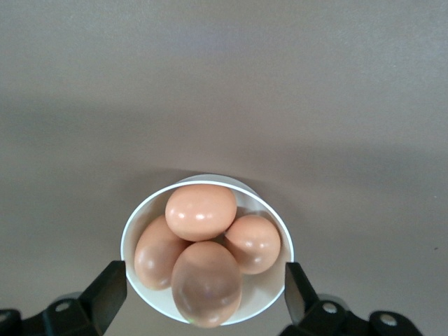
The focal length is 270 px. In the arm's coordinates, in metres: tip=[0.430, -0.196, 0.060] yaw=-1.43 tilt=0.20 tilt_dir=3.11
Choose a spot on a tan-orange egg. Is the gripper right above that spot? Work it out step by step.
Tan-orange egg: at (253, 241)
Going straight down, the gripper lands at: (207, 267)
Error right in the image ≈ 0.029 m
Error up in the image ≈ 0.003 m
Image right, in the arm's axes = (cos(yaw), sin(yaw)) = (cos(-1.43), sin(-1.43)) = (0.140, -0.990)
Image up, in the arm's axes = (-sin(yaw), cos(yaw)) = (0.990, 0.140)
Move = error right × image right + error up × image up = 0.029 × (0.140, -0.990) + 0.003 × (0.990, 0.140) = (0.007, -0.028) m
Target = tip + move = (0.430, -0.196) + (0.007, -0.028) = (0.437, -0.224) m
Length of the move = √(0.007² + (-0.028)²) = 0.029 m
Lined up (within 0.02 m)? 0.029 ≥ 0.02, so no
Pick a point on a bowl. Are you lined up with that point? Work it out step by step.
Bowl: at (263, 287)
Going straight down, the gripper lands at: (207, 267)
Error right in the image ≈ 0.037 m
Error up in the image ≈ -0.037 m
Image right, in the arm's axes = (cos(yaw), sin(yaw)) = (cos(-1.43), sin(-1.43)) = (0.140, -0.990)
Image up, in the arm's axes = (-sin(yaw), cos(yaw)) = (0.990, 0.140)
Move = error right × image right + error up × image up = 0.037 × (0.140, -0.990) + (-0.037) × (0.990, 0.140) = (-0.031, -0.042) m
Target = tip + move = (0.430, -0.196) + (-0.031, -0.042) = (0.399, -0.238) m
Length of the move = √((-0.031)² + (-0.042)²) = 0.052 m
Lined up (within 0.02 m)? 0.052 ≥ 0.02, so no
